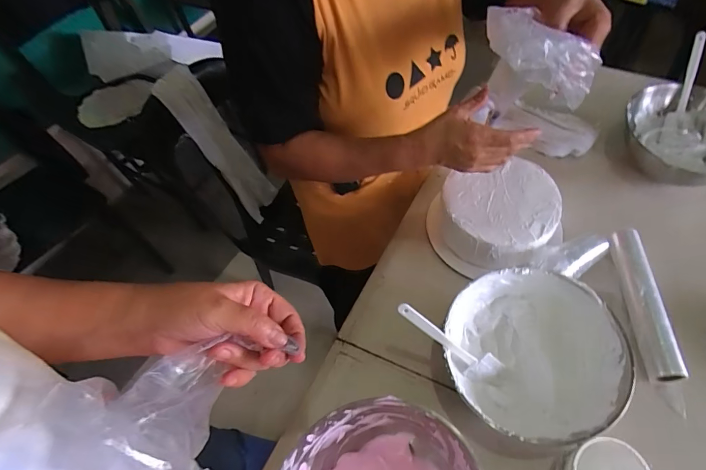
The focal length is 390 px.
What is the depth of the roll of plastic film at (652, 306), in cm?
59.4
